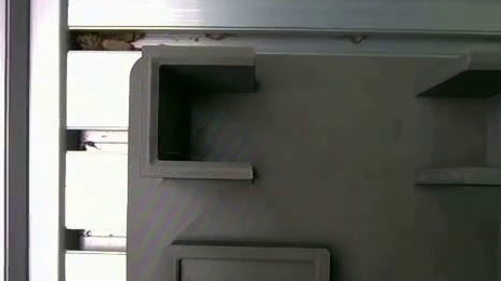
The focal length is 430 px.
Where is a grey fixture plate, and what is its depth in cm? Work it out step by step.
Location: (248, 270)
Edge pixels: (172, 267), (329, 272)
Size in pixels = √((329 − 172)² + (272 − 267)²) = 157 px
True size ≈ 5.6 cm
Distance = focal length × true size ÷ size in pixels = 430 × 5.6 ÷ 157 = 15.3 cm
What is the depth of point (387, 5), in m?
0.168
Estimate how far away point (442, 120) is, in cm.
16.0
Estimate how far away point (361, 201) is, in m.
0.162
